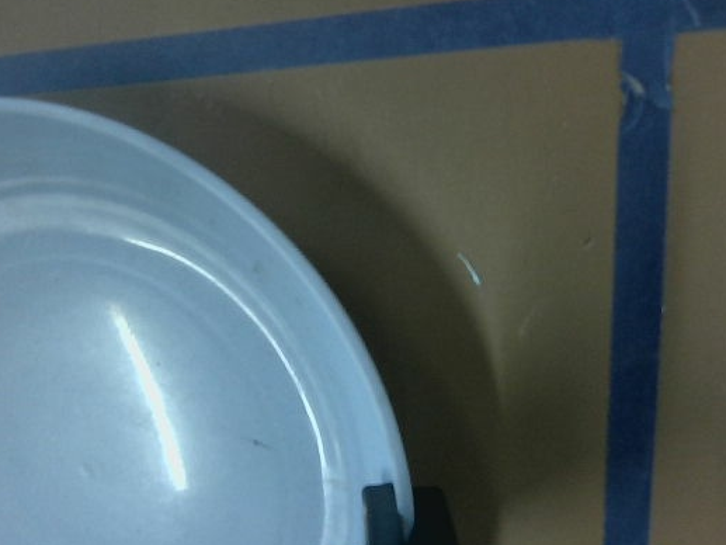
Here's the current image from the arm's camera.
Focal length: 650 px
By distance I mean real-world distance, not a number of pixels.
The estimated distance from the spot at (313, 268) to the spot at (367, 263) is 0.5 inches.
In this image, the depth of the spot at (305, 259) is roughly 6.1 inches.
The camera sees the spot at (367, 263) at a depth of 6.0 inches.
